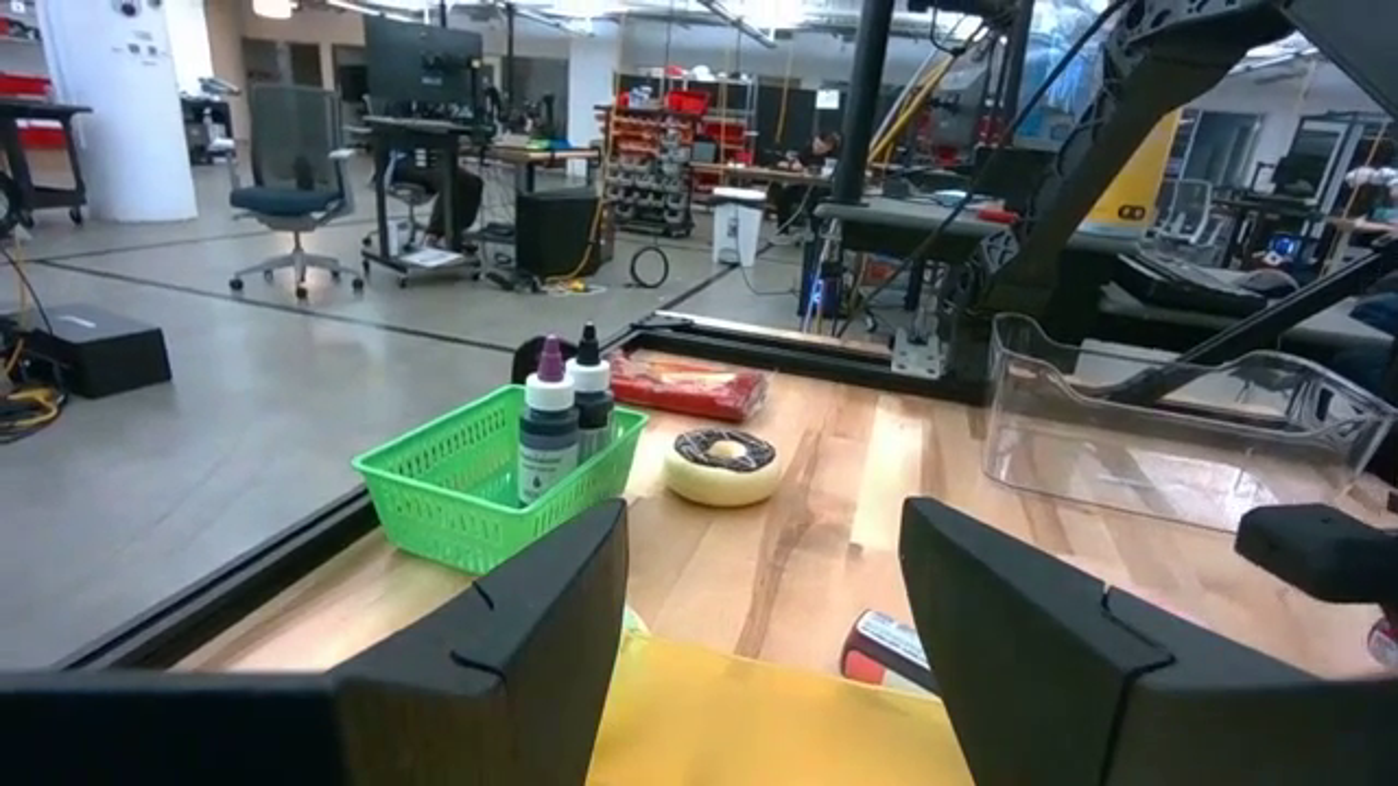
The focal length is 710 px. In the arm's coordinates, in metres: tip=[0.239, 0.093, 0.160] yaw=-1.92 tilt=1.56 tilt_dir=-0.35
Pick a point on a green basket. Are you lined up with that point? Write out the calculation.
Green basket: at (492, 472)
Where the gripper would land if lowered straight down: below the image
Error right in the image ≈ -0.147 m
Error up in the image ≈ 0.342 m
Image right, in the arm's axes = (cos(yaw), sin(yaw)) = (cos(-1.92), sin(-1.92)) = (-0.342, -0.940)
Image up, in the arm's axes = (-sin(yaw), cos(yaw)) = (0.940, -0.342)
Move = error right · image right + error up · image up = -0.147 · (-0.342, -0.940) + 0.342 · (0.940, -0.342) = (0.372, 0.021) m
Goal = tip + move = (0.239, 0.093) + (0.372, 0.021) = (0.611, 0.114) m
Distance to move = √(0.372² + 0.021²) = 0.373 m
Lined up (within 0.02 m)? 0.373 ≥ 0.02, so no
